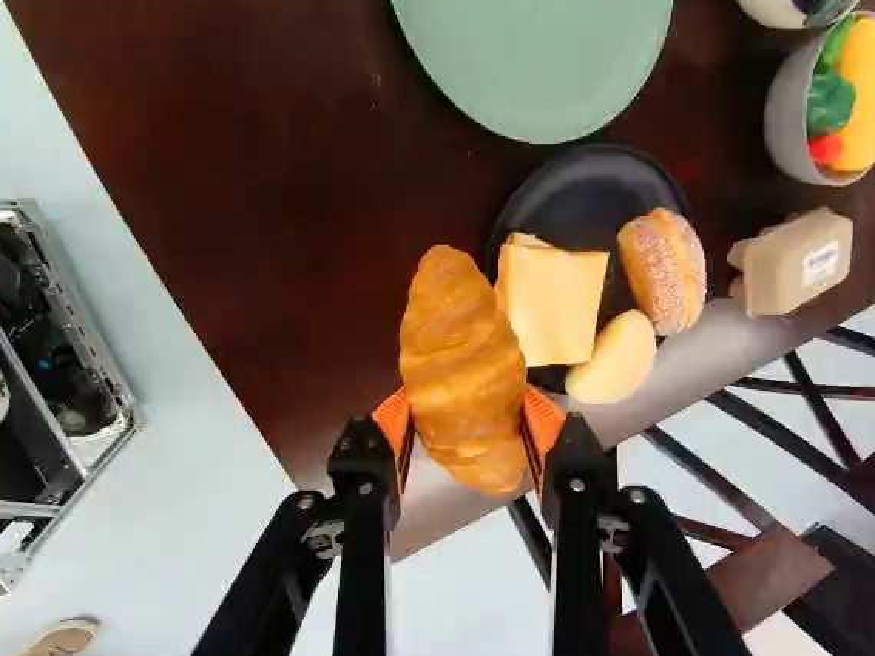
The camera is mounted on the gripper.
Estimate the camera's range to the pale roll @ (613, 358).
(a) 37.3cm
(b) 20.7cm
(a)
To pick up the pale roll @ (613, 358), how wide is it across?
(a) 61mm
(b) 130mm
(a)
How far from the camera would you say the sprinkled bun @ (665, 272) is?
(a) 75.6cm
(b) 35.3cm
(b)
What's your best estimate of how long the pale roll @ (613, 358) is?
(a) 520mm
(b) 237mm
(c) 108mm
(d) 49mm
(c)
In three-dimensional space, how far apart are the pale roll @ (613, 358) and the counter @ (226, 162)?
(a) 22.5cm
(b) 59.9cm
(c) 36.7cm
(c)
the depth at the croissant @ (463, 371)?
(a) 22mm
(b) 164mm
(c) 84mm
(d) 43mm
(b)
